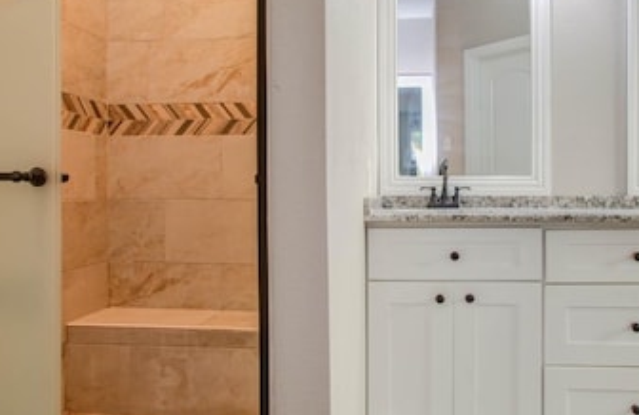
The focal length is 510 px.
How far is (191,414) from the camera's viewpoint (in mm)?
2186

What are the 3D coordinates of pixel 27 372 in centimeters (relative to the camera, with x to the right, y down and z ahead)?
(-71, 40, 135)

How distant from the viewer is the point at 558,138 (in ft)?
6.81

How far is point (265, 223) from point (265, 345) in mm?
258

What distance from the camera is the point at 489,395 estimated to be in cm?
170

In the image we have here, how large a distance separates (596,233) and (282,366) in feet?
3.85

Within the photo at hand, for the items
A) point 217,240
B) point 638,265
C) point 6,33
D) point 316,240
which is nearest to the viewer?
point 316,240

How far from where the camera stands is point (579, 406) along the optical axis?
5.43 ft

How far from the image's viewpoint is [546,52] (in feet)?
6.73

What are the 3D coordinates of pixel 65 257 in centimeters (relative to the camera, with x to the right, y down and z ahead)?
(-108, 21, 233)

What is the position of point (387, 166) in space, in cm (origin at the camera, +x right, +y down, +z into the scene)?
(30, -18, 218)

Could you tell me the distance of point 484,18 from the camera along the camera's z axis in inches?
82.6

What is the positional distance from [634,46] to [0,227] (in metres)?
2.29

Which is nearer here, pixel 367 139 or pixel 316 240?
pixel 316 240

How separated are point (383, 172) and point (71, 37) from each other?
153cm

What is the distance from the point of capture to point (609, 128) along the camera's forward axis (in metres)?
2.04

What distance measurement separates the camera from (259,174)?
3.57ft

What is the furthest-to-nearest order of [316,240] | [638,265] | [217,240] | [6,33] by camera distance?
[217,240] > [638,265] > [6,33] > [316,240]

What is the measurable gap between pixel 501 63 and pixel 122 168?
1867mm

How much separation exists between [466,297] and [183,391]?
4.07ft

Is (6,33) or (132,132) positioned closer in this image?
(6,33)

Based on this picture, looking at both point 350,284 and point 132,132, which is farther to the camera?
point 132,132

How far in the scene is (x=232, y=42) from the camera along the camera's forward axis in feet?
8.27
